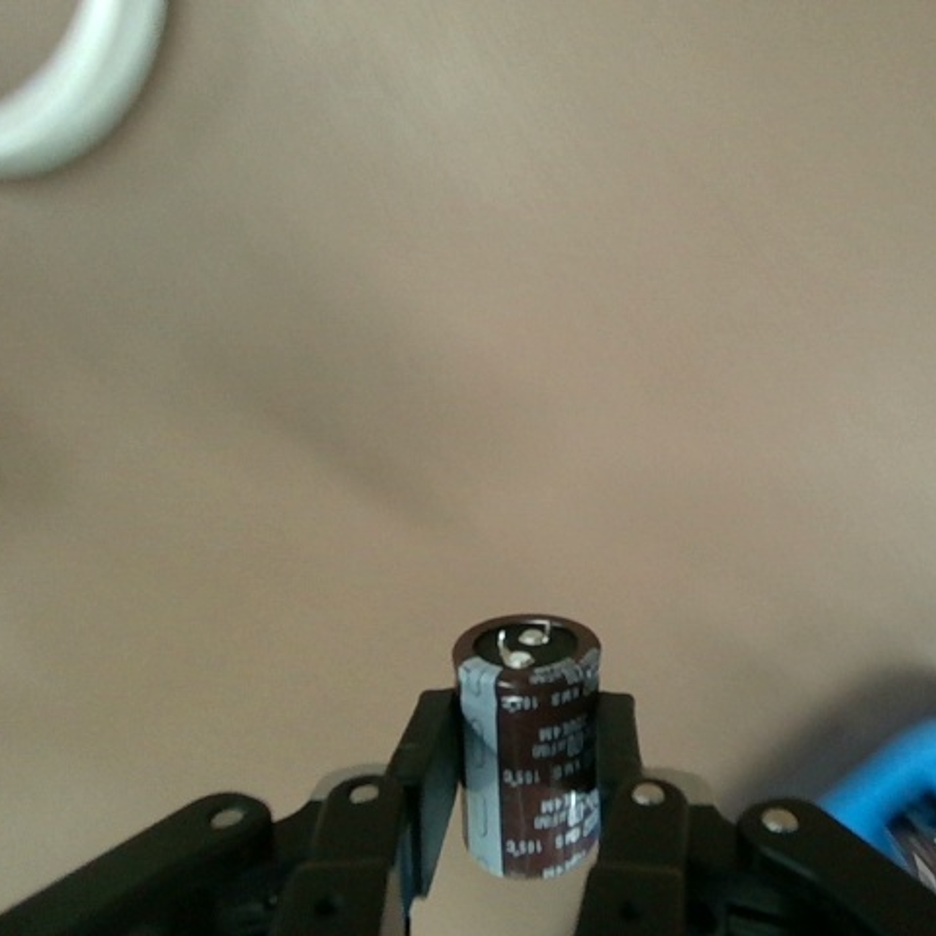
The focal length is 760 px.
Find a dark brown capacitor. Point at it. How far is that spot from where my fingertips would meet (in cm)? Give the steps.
Where the fingertips would meet: pixel (524, 761), depth ~ 16.4 cm
Dark brown capacitor: pixel (525, 753), depth ~ 14.4 cm
Ahead = object depth - fingertip depth = 14.4 - 16.4 = -2.0 cm
Right of the fingertips ~ 0.1 cm
Down from the fingertips ~ -0.9 cm
Distance = sqrt(ahead**2 + right**2 + down**2) = sqrt((-2.0)**2 + 0.1**2 + (-0.9)**2) = 2.2 cm
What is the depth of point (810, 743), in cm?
31.3
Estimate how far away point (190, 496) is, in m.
0.317
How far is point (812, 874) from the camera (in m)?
0.097
